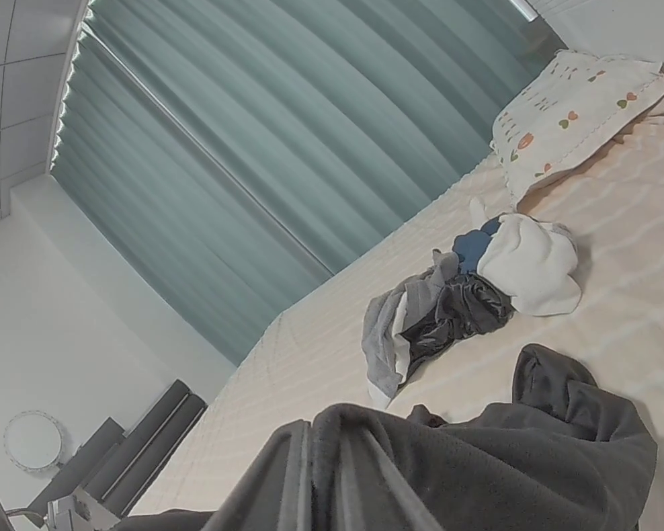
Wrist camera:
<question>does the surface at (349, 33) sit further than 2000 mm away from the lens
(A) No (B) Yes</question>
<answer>(A)</answer>
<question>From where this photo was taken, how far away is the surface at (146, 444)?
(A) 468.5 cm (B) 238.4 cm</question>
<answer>(B)</answer>
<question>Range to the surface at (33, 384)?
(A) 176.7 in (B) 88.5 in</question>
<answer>(B)</answer>
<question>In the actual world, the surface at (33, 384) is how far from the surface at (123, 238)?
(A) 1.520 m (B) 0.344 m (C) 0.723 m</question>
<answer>(A)</answer>
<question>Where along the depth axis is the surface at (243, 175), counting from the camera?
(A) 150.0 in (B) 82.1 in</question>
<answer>(B)</answer>
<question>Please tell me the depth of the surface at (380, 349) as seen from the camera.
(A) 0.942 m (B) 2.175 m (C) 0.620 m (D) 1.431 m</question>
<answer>(C)</answer>
